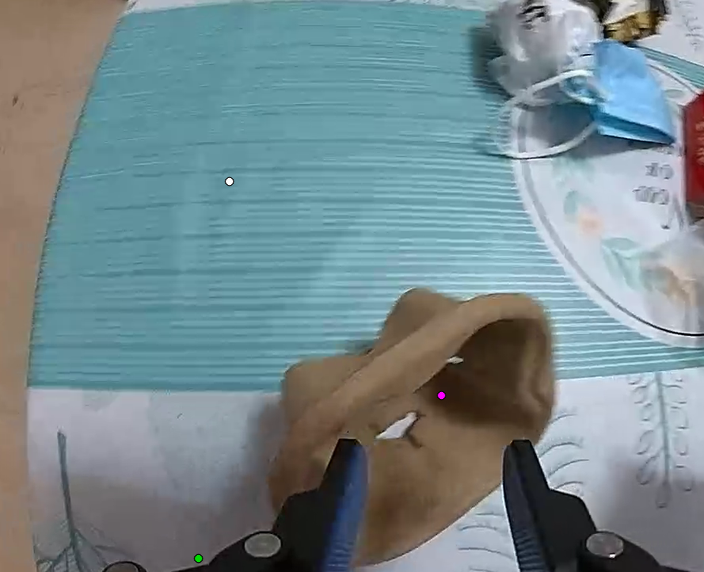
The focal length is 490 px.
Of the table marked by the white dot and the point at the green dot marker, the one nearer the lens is the point at the green dot marker.
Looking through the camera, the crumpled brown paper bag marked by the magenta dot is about 17.5cm away.
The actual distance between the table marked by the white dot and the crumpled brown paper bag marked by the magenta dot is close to 13.8cm.
